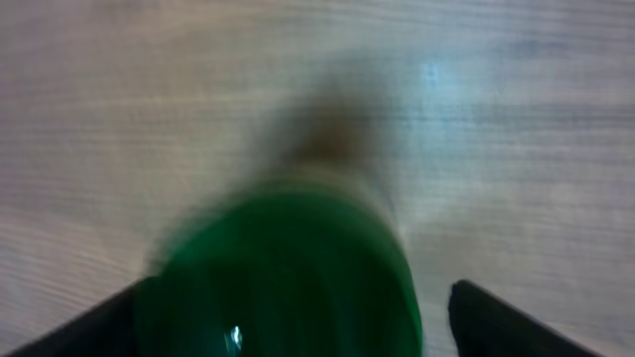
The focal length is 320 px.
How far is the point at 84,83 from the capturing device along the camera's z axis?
16.2 cm

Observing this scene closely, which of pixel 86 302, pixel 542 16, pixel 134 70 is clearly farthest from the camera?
pixel 86 302

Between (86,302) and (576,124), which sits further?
(86,302)

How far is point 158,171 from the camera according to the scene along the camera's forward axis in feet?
0.530

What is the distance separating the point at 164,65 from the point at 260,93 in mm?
50

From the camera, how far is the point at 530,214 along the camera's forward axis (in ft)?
0.456

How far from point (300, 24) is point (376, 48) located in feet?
0.117

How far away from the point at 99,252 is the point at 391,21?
18.7cm

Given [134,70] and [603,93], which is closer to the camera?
[603,93]

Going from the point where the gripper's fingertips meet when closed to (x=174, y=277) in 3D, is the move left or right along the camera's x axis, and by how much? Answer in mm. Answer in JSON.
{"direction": "left", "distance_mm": 35}

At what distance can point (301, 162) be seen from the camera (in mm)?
151

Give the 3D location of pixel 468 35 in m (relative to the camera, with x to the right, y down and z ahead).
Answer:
(0.065, -0.059, 0.134)

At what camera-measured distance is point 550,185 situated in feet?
0.447

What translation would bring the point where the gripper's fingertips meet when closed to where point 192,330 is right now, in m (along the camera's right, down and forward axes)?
(-0.029, 0.002, -0.019)

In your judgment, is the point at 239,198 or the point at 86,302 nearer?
the point at 239,198

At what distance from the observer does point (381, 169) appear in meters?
0.146

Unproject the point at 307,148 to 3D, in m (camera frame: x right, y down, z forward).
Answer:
(-0.004, -0.013, 0.149)

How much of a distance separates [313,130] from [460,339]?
98mm

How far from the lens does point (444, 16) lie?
5.29 inches

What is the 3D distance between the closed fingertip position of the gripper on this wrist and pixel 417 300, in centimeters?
7.8

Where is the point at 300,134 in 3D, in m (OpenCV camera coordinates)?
(-0.007, -0.020, 0.149)

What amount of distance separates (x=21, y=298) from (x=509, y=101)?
0.902 ft

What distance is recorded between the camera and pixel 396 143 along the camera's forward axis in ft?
0.470

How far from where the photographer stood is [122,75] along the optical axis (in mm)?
158

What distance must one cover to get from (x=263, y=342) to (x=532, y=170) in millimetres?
128

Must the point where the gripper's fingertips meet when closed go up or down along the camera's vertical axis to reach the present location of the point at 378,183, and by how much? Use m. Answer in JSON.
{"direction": "up", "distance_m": 0.032}

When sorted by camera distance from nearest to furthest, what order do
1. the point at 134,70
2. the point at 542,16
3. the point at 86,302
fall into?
the point at 542,16, the point at 134,70, the point at 86,302
